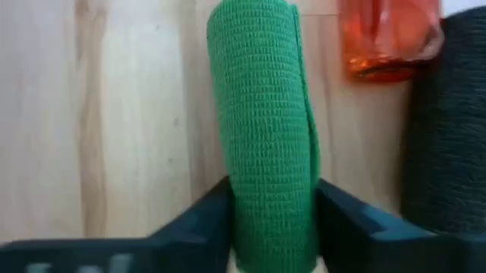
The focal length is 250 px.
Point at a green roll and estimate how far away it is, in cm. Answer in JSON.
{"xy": [267, 124], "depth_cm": 8.2}
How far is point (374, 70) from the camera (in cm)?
12.2
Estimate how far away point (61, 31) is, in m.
0.11
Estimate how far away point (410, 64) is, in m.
0.12
